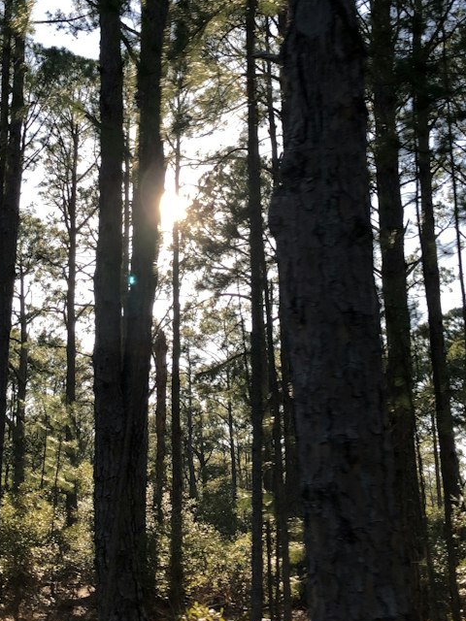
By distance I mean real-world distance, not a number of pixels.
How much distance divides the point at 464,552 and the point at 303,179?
11867 millimetres

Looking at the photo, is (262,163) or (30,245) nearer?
(262,163)

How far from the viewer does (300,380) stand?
11.1ft

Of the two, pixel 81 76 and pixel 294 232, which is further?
pixel 81 76

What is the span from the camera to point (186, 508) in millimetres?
15527

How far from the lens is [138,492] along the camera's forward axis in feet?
23.9

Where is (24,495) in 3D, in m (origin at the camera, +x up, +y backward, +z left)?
(-2.52, -10.88, 2.85)

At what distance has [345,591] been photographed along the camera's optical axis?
126 inches

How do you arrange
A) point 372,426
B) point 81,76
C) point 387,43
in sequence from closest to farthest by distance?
1. point 372,426
2. point 387,43
3. point 81,76

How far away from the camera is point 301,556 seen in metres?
11.0

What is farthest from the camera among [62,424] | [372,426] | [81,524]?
[62,424]

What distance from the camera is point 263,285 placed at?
7.56 metres

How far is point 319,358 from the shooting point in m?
3.34

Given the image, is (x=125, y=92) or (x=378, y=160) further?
(x=125, y=92)

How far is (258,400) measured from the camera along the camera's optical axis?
617cm

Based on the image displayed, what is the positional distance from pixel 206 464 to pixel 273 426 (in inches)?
1578

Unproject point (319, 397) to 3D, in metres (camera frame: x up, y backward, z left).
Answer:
(-0.35, -3.32, -0.35)

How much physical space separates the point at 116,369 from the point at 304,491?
423cm

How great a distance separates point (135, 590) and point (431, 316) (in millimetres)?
3870

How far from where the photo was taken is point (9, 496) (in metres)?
10.9

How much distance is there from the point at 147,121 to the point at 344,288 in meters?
4.59

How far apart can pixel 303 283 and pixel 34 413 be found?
18834 millimetres

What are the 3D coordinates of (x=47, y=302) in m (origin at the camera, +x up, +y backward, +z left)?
(0.23, -21.51, 5.10)
